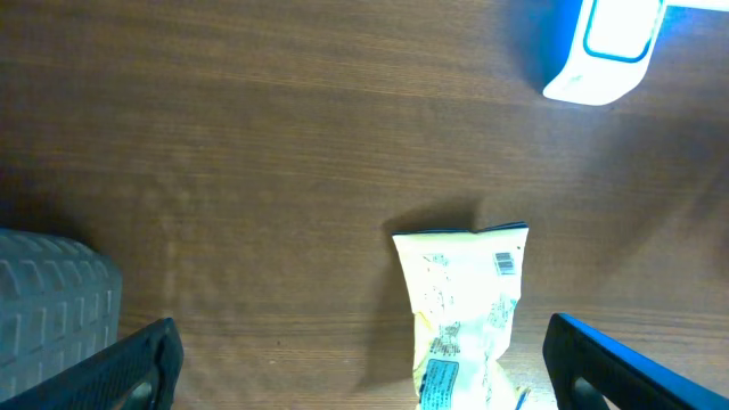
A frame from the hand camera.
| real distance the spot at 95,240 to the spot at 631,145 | 0.615 metres |
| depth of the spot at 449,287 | 0.359 metres |
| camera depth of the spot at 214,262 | 0.382 metres |
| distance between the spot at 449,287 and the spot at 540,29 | 0.336 metres |
